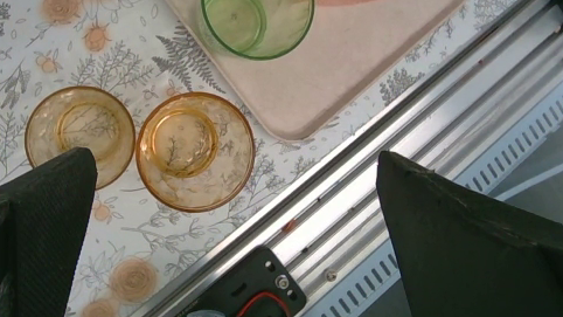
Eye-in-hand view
For the slowest grab of the aluminium rail at (x=410, y=137), should the gripper parked at the right or left edge of the picture be used?

Left

In the camera's view, would moving the gripper a little to the left bring it sideways nearer to the aluminium rail at (x=410, y=137)?

No

